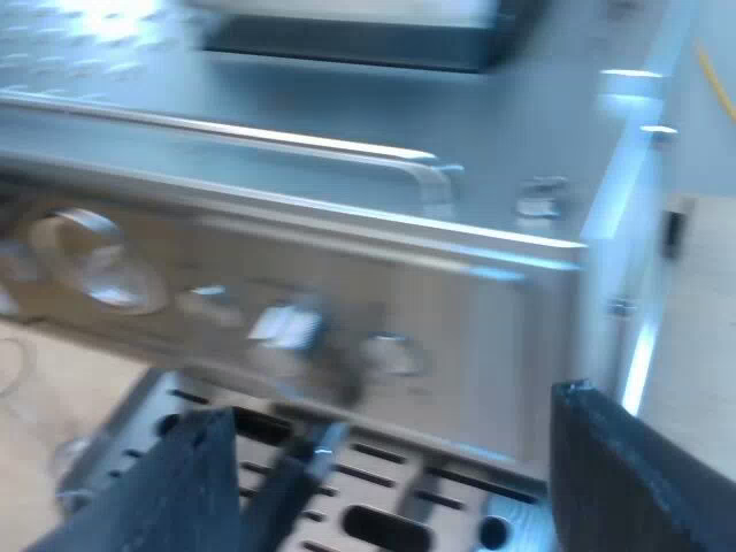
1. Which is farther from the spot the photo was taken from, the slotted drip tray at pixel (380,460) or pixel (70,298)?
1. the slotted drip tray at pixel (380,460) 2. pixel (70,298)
1
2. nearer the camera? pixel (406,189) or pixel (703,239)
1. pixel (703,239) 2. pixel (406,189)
2
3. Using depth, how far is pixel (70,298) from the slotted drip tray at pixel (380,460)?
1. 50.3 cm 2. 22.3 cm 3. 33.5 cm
2
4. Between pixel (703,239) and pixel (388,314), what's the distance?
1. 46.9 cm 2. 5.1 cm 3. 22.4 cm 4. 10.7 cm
1
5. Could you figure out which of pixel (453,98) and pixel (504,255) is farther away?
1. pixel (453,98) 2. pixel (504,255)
1
